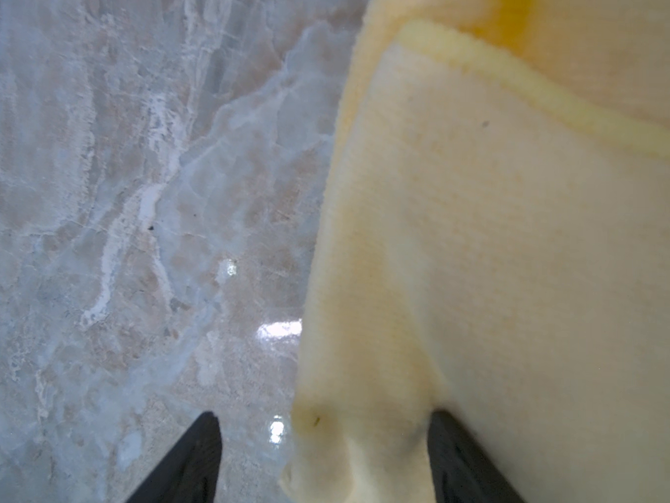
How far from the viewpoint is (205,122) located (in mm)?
114

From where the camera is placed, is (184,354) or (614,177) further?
(184,354)

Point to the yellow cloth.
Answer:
[567,277]

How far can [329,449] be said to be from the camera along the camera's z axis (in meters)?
0.10

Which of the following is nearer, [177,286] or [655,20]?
[655,20]

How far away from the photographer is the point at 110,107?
126 mm

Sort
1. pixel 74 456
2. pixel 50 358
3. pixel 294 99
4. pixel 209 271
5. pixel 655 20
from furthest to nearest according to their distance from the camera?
1. pixel 74 456
2. pixel 50 358
3. pixel 209 271
4. pixel 294 99
5. pixel 655 20

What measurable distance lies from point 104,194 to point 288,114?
0.302 feet

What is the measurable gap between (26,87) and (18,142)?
25 mm

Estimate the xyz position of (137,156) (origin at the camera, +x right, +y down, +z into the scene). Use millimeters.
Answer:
(-77, -35, 128)

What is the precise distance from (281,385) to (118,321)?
87 millimetres

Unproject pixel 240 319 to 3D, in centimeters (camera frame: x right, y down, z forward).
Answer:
(-3.8, 2.5, 13.5)

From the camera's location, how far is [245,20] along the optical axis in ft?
0.33

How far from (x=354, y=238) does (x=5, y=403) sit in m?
0.28

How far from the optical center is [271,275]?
0.407ft

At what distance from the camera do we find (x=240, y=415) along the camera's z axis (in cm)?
15.2

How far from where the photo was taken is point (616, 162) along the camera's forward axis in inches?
2.66

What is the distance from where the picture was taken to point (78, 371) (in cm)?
18.3
